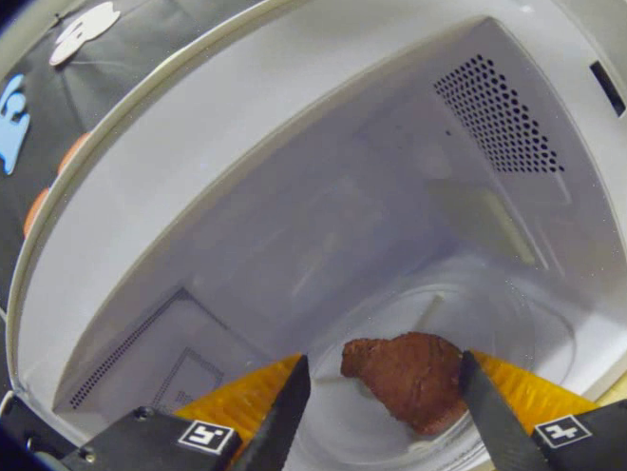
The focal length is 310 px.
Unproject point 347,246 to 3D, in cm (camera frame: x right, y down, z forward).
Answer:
(3.7, 1.4, 33.1)

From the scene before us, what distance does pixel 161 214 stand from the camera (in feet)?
0.219

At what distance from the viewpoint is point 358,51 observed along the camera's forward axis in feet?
0.191

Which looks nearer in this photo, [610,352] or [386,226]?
[610,352]

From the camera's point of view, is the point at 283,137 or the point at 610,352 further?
the point at 610,352

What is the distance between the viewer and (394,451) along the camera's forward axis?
0.493 ft

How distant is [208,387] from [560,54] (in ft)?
1.195

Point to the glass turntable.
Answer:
(368, 441)

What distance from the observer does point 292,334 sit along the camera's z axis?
0.349m

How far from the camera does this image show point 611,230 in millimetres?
74

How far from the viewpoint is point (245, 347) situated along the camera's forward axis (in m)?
0.338

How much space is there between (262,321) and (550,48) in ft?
1.190

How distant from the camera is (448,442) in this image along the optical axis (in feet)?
0.419

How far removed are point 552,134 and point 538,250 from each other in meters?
0.096

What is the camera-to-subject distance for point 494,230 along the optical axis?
0.591ft

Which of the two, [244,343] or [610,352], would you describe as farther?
[244,343]

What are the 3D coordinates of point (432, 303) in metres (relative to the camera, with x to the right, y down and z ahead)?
(0.106, 0.070, 0.254)

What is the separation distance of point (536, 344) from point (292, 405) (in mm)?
151
